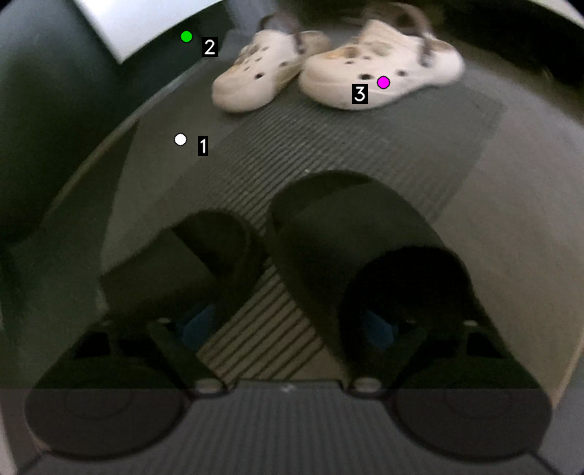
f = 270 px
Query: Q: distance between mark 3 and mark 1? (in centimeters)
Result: 31.5
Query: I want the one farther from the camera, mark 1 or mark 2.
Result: mark 2
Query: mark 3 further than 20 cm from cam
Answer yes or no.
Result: Yes.
